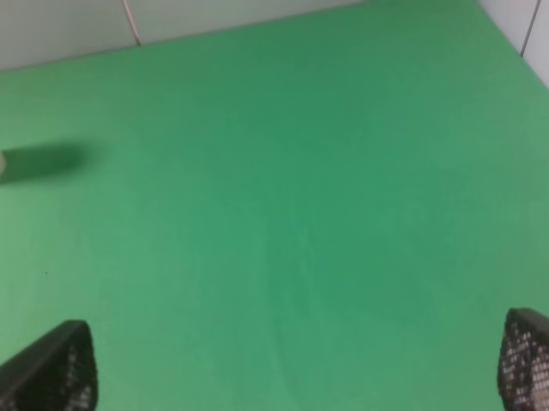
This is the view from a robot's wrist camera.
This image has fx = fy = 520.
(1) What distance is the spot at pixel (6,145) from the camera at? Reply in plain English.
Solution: The camera sees the spot at pixel (6,145) at a depth of 55.2cm.
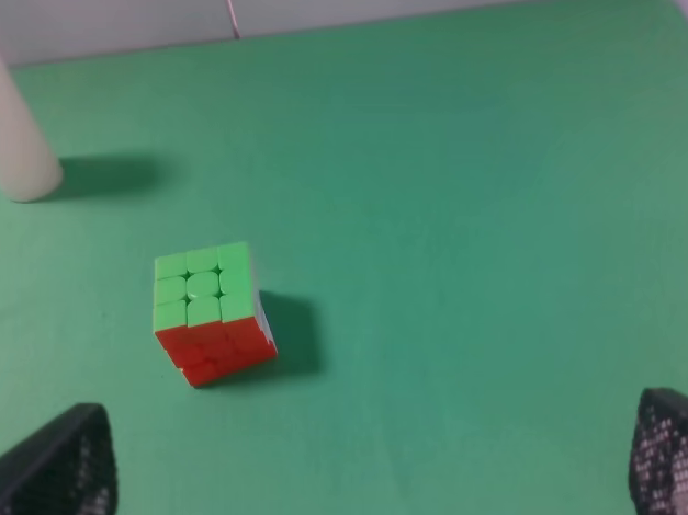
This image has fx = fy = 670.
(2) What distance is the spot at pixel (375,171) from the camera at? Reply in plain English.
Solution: The camera sees the spot at pixel (375,171) at a depth of 52.6cm.
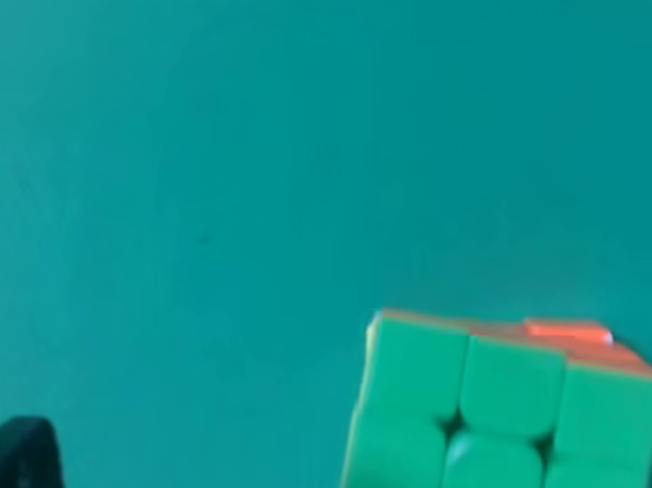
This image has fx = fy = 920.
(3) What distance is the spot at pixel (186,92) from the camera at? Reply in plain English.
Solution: The camera sees the spot at pixel (186,92) at a depth of 23.6cm.
